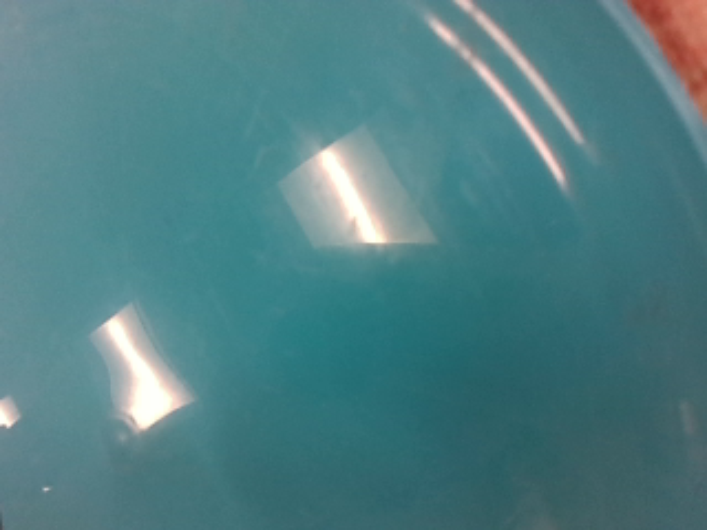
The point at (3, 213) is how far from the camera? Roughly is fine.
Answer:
107 millimetres
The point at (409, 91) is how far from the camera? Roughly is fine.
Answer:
83 millimetres
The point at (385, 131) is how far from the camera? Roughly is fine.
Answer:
85 millimetres
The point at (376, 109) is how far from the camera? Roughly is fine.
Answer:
85 millimetres
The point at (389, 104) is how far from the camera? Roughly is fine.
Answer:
84 millimetres
